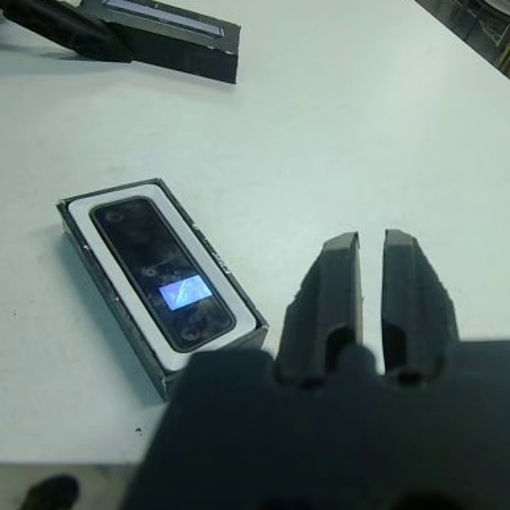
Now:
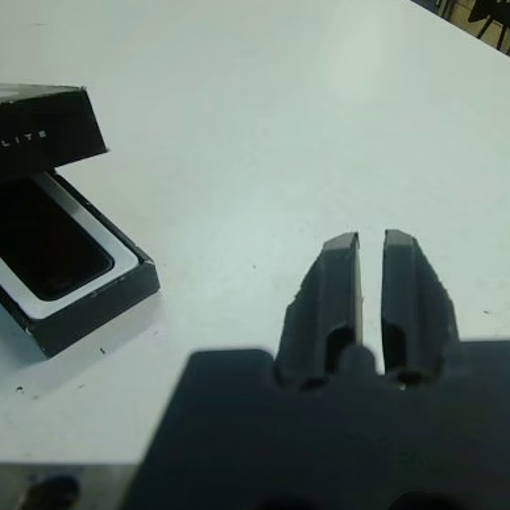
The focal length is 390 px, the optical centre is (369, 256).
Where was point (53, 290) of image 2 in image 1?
[184, 341]
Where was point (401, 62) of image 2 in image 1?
[481, 132]
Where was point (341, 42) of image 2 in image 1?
[429, 105]
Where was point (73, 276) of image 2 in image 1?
[201, 331]
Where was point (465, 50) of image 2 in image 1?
out of view
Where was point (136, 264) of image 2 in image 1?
[253, 326]
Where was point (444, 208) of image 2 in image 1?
out of view
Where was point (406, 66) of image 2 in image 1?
[485, 137]
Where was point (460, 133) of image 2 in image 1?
out of view
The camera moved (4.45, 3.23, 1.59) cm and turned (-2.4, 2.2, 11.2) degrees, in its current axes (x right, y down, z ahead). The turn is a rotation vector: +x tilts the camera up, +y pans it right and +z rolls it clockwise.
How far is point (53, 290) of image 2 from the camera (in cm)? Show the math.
Same point in image 1: (184, 341)
Lens distortion: small
With the camera's turn undone = (184, 341) rotated by (2.4, -2.2, -11.2) degrees = (186, 361)
Parallax in x = 186 − 53 = 133 px
Pixels from centre = 186 − 369 = -183 px
Depth = (focal length × move right − pixels from centre × move ahead) ÷ parallax = (390 × 4.45 − (-183) × 1.59) ÷ 133 = (1735.5 − (-290.97)) ÷ 133 = 2026.47 ÷ 133 = 15.2 cm
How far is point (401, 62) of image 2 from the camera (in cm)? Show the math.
Same point in image 1: (481, 132)
Lens distortion: small
With the camera's turn undone = (481, 132) rotated by (2.4, -2.2, -11.2) degrees = (439, 97)
Parallax in x = 439 − 401 = 38 px
Pixels from centre = 439 − 369 = 70 px
Depth = (focal length × move right − pixels from centre × move ahead) ÷ parallax = (390 × 4.45 − 70 × 1.59) ÷ 38 = (1735.5 − 111.3) ÷ 38 = 1624.2 ÷ 38 = 42.7 cm
